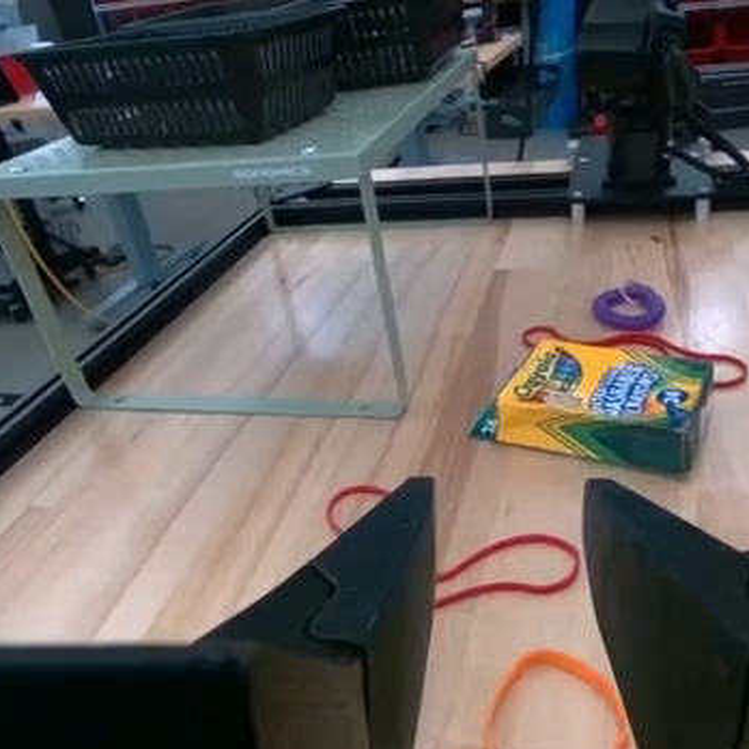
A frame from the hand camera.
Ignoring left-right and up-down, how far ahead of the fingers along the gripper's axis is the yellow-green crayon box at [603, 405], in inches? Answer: around 9.2 in
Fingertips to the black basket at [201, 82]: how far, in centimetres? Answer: around 32.3 cm
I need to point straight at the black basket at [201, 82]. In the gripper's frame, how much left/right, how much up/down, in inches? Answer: left by 5.3 in, up by 3.3 in
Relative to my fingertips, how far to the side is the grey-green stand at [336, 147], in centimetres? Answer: left by 6.6 cm
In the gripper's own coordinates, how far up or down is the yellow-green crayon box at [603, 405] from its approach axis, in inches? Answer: down by 2.8 in
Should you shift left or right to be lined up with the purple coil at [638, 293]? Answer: right
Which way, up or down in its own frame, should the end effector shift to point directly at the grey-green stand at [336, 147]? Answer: up
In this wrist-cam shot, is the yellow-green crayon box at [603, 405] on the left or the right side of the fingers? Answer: right
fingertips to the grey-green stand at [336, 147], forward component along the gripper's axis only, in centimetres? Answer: around 26.1 cm
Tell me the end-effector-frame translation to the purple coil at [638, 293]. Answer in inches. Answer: right by 4.7 in, down by 1.8 in, forward by 15.1 in
